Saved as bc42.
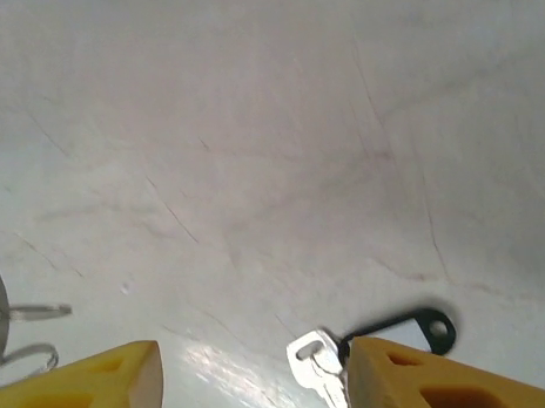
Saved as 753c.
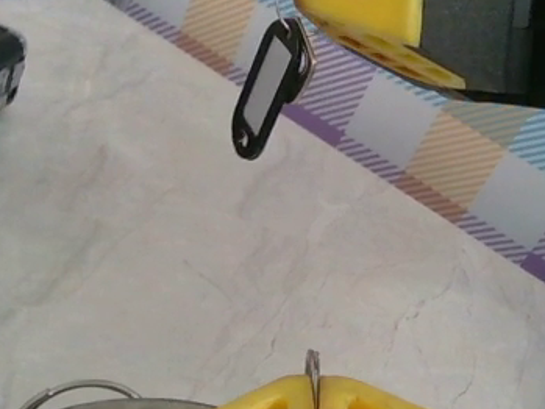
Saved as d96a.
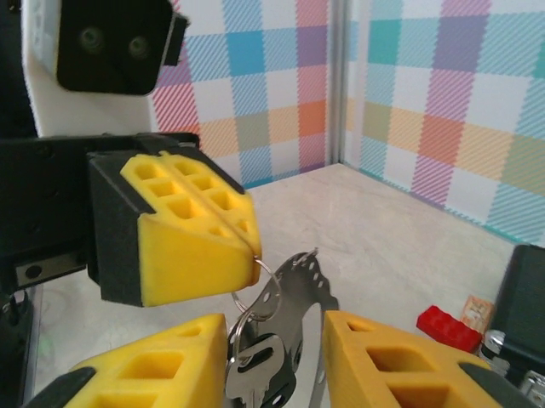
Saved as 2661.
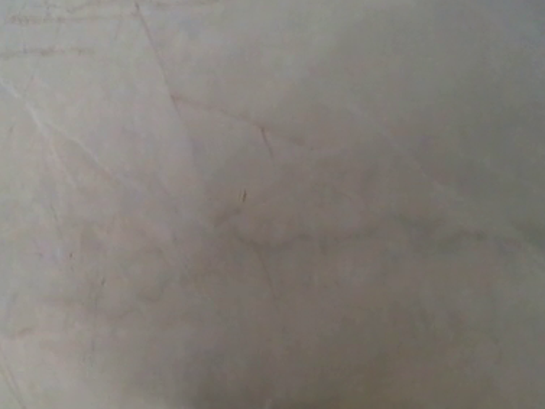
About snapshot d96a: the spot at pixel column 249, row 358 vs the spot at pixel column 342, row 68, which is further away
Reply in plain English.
Looking at the spot at pixel column 249, row 358 and the spot at pixel column 342, row 68, the one further back is the spot at pixel column 342, row 68.

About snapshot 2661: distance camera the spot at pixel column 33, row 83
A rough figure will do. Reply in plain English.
The spot at pixel column 33, row 83 is at a depth of 11 cm.

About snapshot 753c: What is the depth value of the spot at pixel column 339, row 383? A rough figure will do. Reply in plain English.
The range from the camera to the spot at pixel column 339, row 383 is 9 cm.

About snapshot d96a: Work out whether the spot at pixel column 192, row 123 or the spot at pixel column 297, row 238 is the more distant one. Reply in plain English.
Between the spot at pixel column 192, row 123 and the spot at pixel column 297, row 238, the more distant from the lens is the spot at pixel column 192, row 123.

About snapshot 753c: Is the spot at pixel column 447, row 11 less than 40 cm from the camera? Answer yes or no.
yes

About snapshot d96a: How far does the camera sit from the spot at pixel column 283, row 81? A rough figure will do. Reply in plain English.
The camera's distance to the spot at pixel column 283, row 81 comes out to 80 cm.

